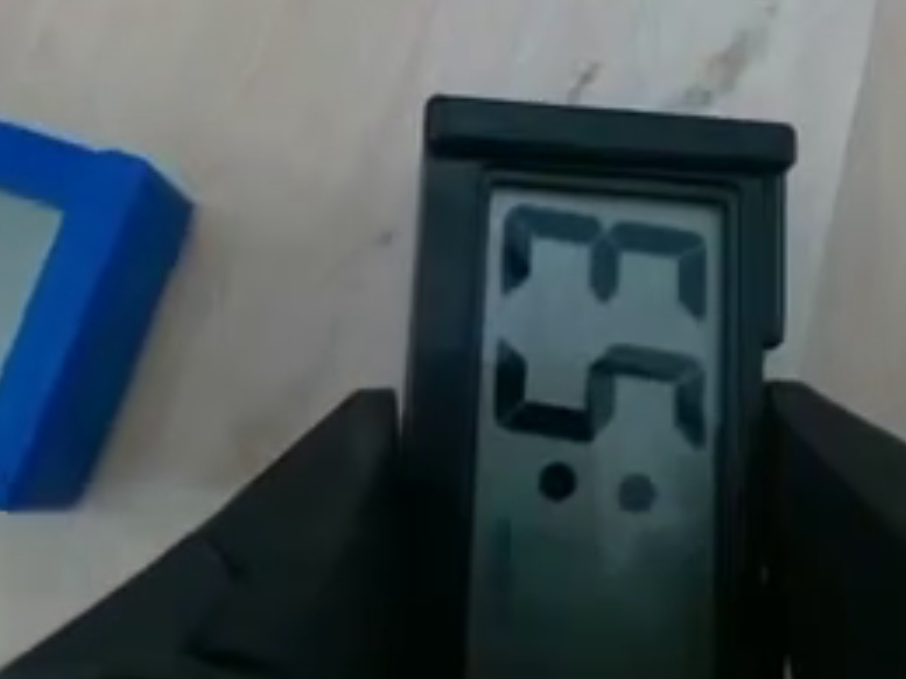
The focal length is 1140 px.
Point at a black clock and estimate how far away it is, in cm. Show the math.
Pixel: (603, 460)
Endpoints: (407, 462), (753, 477)
Span in pixels = sqrt((753 - 407)^2 + (477 - 462)^2) = 346 px
Actual span: about 2.8 cm
Depth = focal length * actual span / span in pixels = 1140 * 2.8 / 346 = 9.2 cm
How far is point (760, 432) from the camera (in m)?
0.096
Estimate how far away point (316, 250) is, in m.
0.111
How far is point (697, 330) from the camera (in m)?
0.095
